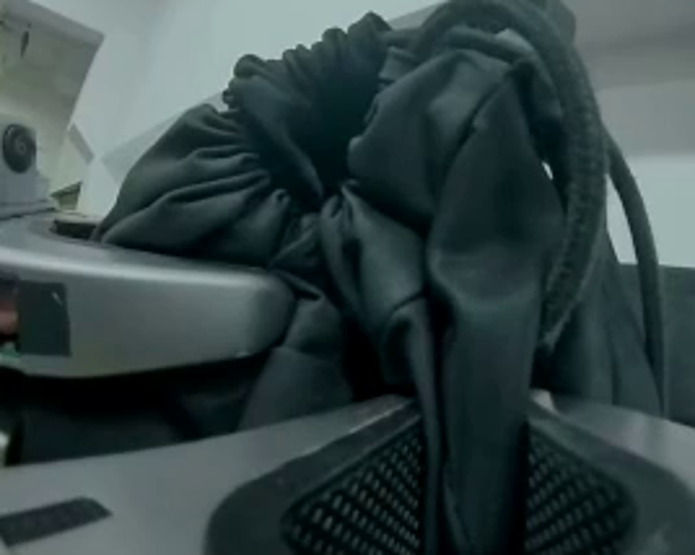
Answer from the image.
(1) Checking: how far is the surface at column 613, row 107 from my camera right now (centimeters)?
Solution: ~34.0cm
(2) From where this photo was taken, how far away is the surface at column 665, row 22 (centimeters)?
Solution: ~25.7cm
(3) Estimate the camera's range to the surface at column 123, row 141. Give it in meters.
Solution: ~1.306m
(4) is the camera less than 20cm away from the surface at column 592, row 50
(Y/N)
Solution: N
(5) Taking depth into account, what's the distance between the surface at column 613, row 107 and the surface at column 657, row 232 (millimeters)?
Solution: ~157mm
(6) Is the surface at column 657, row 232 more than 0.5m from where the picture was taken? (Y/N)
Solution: N
